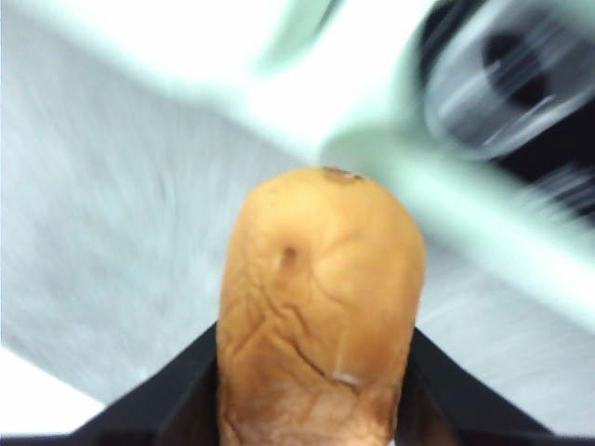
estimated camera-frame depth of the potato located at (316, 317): 8.4 cm
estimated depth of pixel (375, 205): 9.2 cm
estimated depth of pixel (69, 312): 24.0 cm
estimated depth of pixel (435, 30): 11.1 cm
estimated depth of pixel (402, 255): 8.9 cm
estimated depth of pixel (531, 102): 11.3 cm
